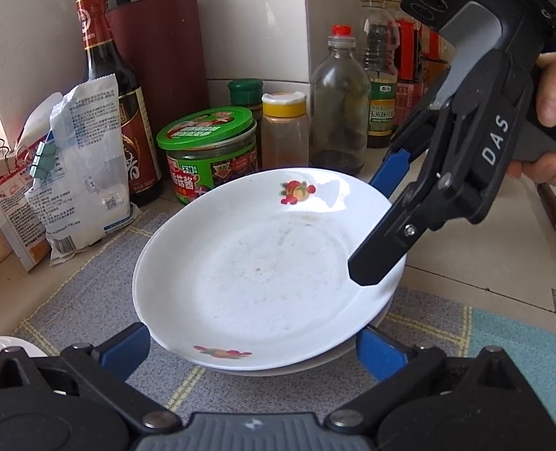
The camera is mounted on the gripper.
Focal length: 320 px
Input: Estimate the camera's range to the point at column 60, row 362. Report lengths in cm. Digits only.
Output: 7.6
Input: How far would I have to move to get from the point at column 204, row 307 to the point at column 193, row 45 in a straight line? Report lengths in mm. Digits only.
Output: 321
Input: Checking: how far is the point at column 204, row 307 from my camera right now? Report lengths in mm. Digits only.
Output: 184
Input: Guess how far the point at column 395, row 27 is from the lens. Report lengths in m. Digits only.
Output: 0.358
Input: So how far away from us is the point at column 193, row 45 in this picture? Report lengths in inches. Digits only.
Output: 13.4
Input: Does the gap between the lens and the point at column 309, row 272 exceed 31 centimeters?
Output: Nope.
